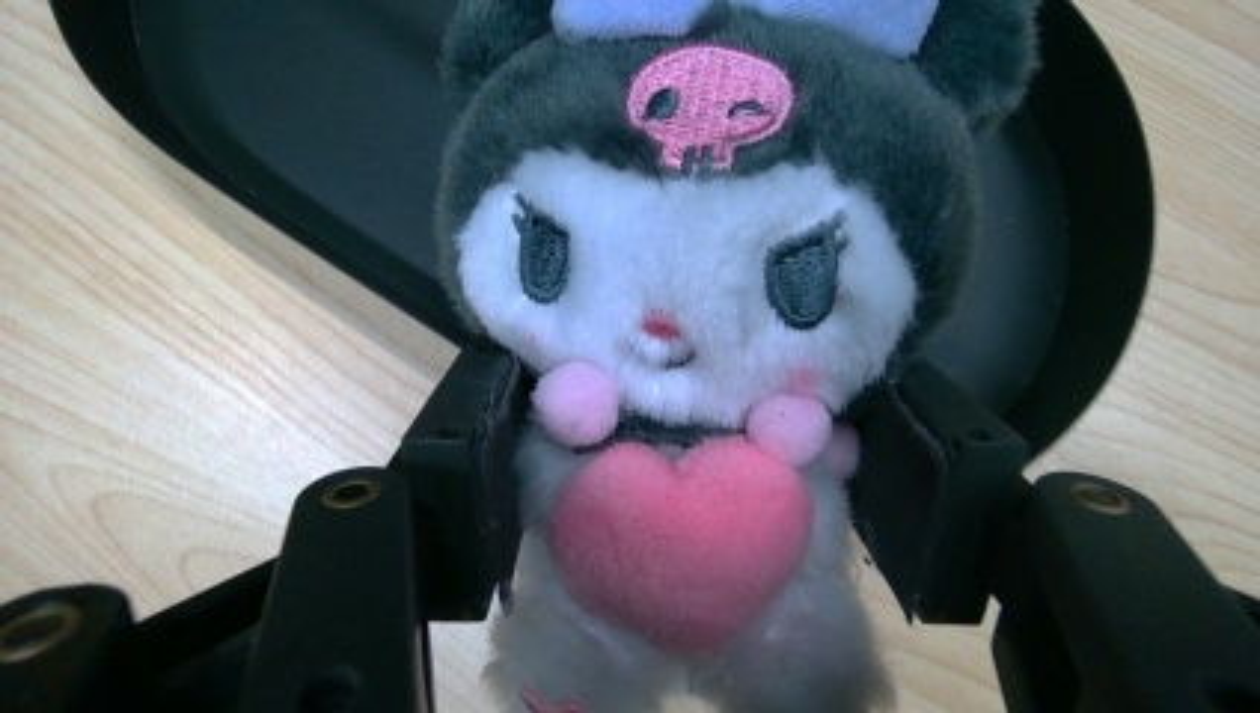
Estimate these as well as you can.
### Is the pink heart too wide for the fingers, given they open to 4.2 centimeters?
no

### As the frame is displayed, does the small plush toy sit down or up from the pink heart?
up

